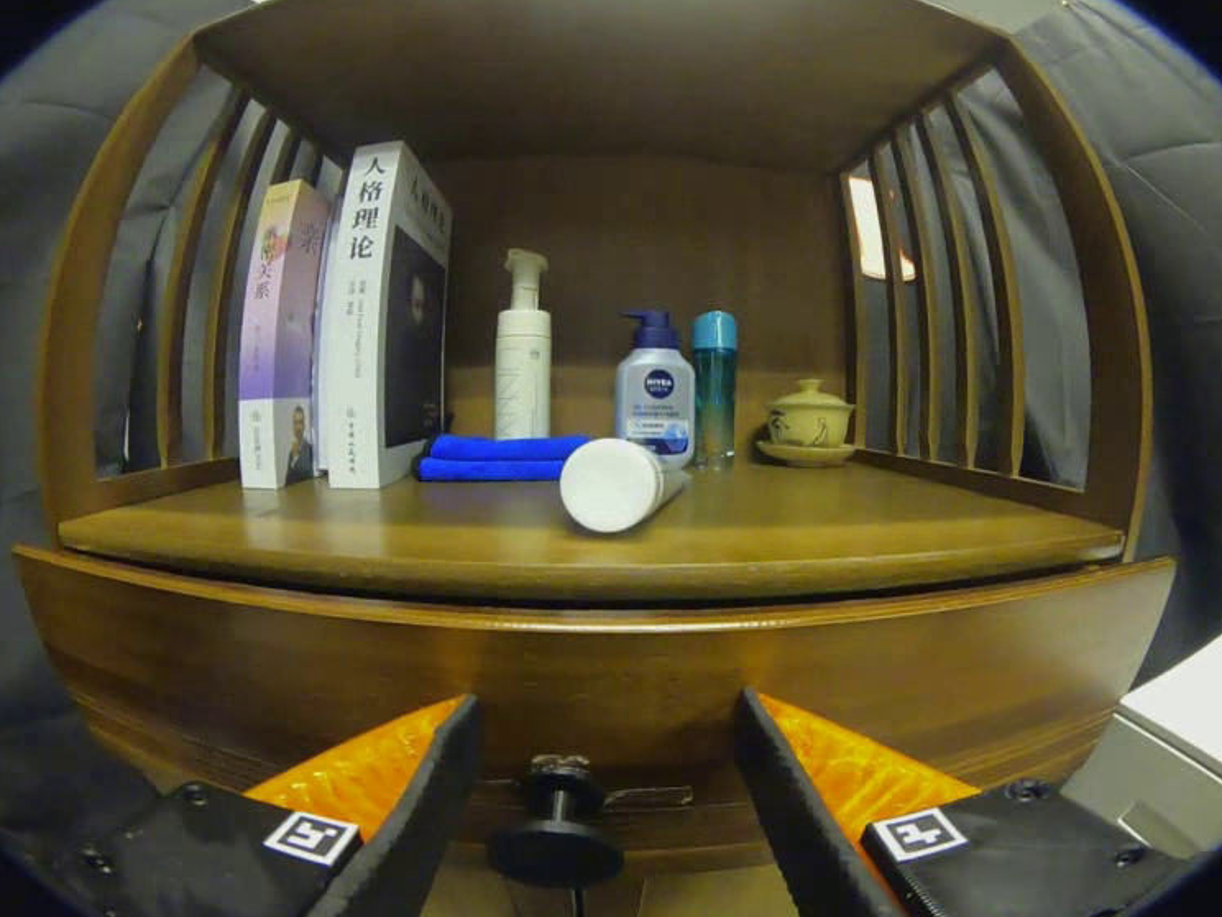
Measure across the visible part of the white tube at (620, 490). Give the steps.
Real size ≈ 3.9 cm
Edge pixels: (569, 460), (654, 510)
Size in pixels = √((654 - 569)² + (510 - 460)²) = 99 px
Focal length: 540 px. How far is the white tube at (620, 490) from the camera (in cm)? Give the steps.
Distance from the camera = focal length × real size / size in pixels = 540 × 3.9 / 99 = 21.3 cm
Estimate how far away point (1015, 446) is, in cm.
27.1
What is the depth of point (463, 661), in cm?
13.6
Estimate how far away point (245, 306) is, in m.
0.271
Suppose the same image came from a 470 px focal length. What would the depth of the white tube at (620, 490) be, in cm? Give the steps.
Distance from the camera = focal length × real size / size in pixels = 470 × 3.9 / 99 = 18.5 cm
